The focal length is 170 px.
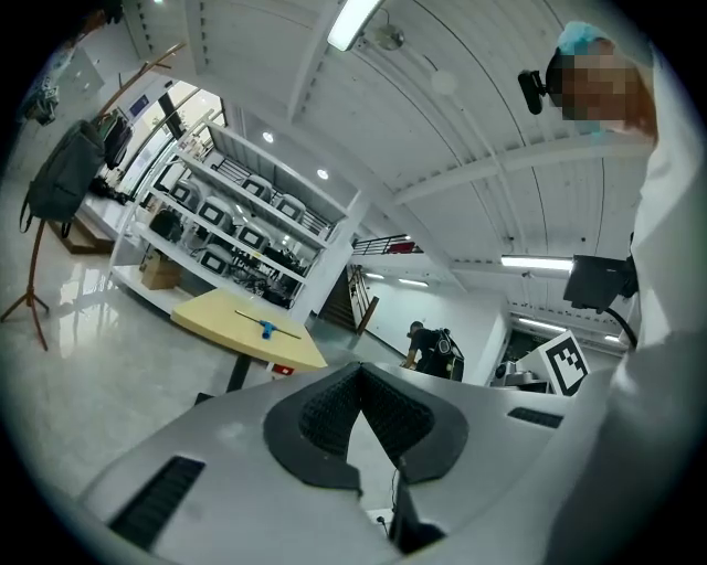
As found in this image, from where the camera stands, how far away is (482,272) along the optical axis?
2.87 meters

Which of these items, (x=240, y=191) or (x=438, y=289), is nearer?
(x=240, y=191)

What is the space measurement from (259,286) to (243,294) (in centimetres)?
23.1

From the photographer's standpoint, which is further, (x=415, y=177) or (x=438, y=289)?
(x=438, y=289)

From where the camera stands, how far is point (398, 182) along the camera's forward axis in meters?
2.26

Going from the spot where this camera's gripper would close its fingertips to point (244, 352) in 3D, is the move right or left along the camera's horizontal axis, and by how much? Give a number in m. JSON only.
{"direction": "left", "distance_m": 0.391}

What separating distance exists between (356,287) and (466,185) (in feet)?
15.51

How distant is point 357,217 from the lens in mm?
2265

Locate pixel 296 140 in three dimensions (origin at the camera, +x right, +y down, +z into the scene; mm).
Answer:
(-855, -2004, 1834)

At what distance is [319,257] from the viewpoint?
77.35 inches

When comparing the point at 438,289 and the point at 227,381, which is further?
the point at 438,289

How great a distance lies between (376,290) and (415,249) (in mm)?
2504

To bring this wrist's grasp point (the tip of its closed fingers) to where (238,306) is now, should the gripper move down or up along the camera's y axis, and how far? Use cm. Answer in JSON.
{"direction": "down", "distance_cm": 6.6}

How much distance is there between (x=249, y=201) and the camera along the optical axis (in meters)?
1.47

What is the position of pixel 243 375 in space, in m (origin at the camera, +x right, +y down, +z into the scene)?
(-0.600, 0.483, 0.714)

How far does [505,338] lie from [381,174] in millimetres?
6102

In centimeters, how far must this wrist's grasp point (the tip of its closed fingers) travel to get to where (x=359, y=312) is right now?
573.6

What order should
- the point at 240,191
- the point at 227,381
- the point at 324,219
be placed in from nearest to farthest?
the point at 227,381 → the point at 240,191 → the point at 324,219

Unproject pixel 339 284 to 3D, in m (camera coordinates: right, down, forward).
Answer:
(-0.614, 0.007, 5.586)

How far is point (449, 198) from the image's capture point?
2035 mm

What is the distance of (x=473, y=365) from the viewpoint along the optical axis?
3237 mm

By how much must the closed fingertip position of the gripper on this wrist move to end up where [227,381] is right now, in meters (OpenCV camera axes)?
(-1.052, 0.725, 0.912)

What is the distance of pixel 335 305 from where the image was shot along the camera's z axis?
5.10m

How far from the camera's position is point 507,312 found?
12.586ft

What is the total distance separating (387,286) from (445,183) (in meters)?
5.13

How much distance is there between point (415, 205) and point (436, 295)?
3230 mm

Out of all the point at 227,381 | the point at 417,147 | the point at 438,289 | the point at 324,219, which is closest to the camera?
the point at 227,381
